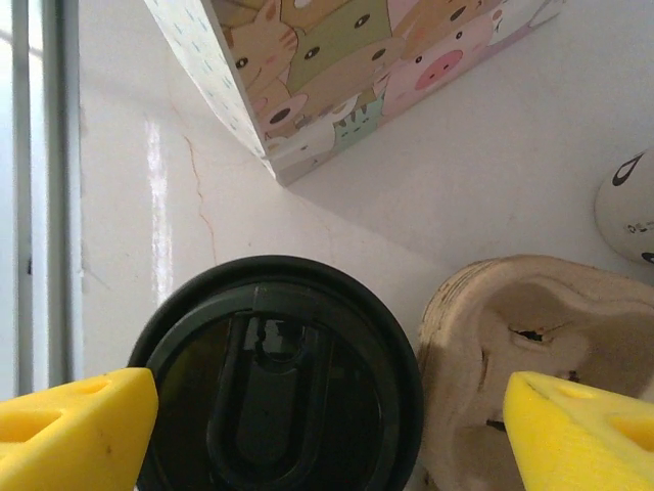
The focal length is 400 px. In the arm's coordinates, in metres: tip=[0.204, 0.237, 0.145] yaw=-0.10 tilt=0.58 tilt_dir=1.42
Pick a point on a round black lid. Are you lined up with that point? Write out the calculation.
Round black lid: at (276, 378)
Spot straight below the gripper: (328, 378)
Offset right in the picture ≈ -0.014 m
Offset up in the picture ≈ 0.000 m
Picture right, in the arm's axes = (cos(yaw), sin(yaw)) = (cos(-0.10), sin(-0.10)) = (0.995, -0.100)
Picture up, in the arm's axes = (-sin(yaw), cos(yaw)) = (0.100, 0.995)
Move = offset right × picture right + offset up × picture up = -0.014 × (0.995, -0.100) + 0.000 × (0.100, 0.995) = (-0.014, 0.001) m
Target = tip + move = (0.204, 0.237) + (-0.014, 0.001) = (0.190, 0.238) m
Length of the move = √((-0.014)² + 0.001²) = 0.014 m
Lined up (within 0.02 m)? 0.014 < 0.02, so yes
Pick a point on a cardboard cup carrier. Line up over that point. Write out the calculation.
Cardboard cup carrier: at (531, 327)
Spot straight below the gripper: (328, 378)
Offset right in the picture ≈ 0.096 m
Offset up in the picture ≈ 0.007 m
Picture right, in the arm's axes = (cos(yaw), sin(yaw)) = (cos(-0.10), sin(-0.10)) = (0.995, -0.100)
Picture up, in the arm's axes = (-sin(yaw), cos(yaw)) = (0.100, 0.995)
Move = offset right × picture right + offset up × picture up = 0.096 × (0.995, -0.100) + 0.007 × (0.100, 0.995) = (0.096, -0.003) m
Target = tip + move = (0.204, 0.237) + (0.096, -0.003) = (0.300, 0.234) m
Length of the move = √(0.096² + (-0.003)²) = 0.096 m
Lined up already (within 0.02 m)? 0.096 ≥ 0.02, so no
